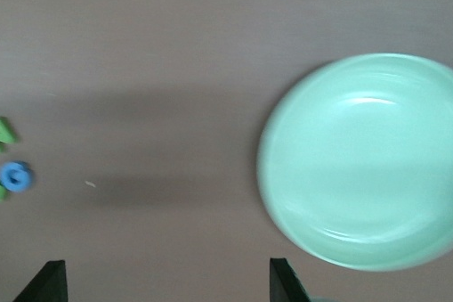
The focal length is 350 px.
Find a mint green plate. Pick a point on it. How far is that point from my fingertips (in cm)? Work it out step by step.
Where the fingertips would meet: at (168, 265), depth ~ 16.4 cm
Mint green plate: at (367, 160), depth ~ 32.3 cm
Forward = object depth - fingertip depth = 32.3 - 16.4 = 15.9 cm
Right of the fingertips ~ 17.7 cm
Down from the fingertips ~ -4.0 cm
Total distance = sqrt(forward**2 + right**2 + down**2) = sqrt(15.9**2 + 17.7**2 + (-4.0)**2) = 24.1 cm
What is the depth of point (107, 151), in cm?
35.5
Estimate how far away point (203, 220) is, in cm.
35.6
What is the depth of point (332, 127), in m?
0.32
